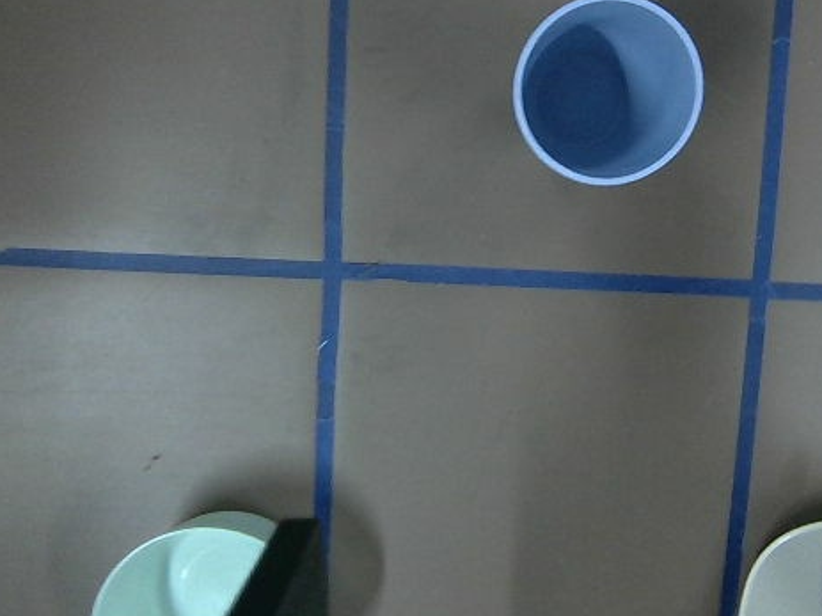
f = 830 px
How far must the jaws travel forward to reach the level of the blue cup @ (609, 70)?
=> Looks like 28.9 centimeters.
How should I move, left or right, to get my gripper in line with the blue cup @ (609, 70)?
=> Right.
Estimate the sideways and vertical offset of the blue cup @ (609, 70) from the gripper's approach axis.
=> Go 4.0 centimeters right and 11.3 centimeters up.
